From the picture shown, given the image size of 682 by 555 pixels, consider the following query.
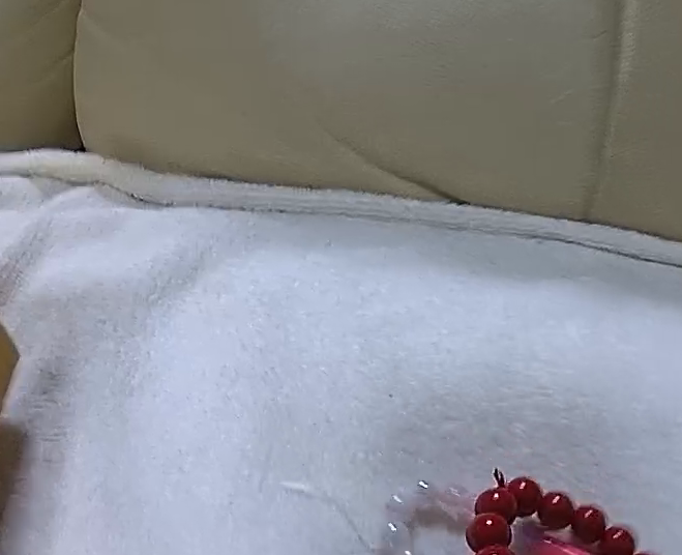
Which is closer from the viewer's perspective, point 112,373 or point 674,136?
point 112,373

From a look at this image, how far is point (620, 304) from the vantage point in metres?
0.210

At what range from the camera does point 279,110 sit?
24.9 centimetres

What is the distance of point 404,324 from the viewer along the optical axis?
0.647 feet

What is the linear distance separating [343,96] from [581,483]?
166 mm

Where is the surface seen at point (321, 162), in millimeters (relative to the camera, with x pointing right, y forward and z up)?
(-9, 250, 46)

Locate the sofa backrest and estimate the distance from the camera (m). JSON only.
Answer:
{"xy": [492, 26], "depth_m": 0.224}

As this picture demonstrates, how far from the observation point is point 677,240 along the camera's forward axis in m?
0.237

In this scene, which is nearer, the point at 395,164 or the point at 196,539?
the point at 196,539

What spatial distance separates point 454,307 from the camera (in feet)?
0.670

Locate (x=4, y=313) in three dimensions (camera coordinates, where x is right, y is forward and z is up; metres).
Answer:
(-0.118, 0.201, -0.005)

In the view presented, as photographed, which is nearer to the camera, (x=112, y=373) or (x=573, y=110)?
(x=112, y=373)

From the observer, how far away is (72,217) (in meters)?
0.243

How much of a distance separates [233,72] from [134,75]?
52 millimetres

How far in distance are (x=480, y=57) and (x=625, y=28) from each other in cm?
5.6

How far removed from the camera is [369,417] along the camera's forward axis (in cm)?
16.8

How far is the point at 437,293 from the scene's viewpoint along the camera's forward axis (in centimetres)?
20.9

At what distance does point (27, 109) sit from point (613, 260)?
288mm
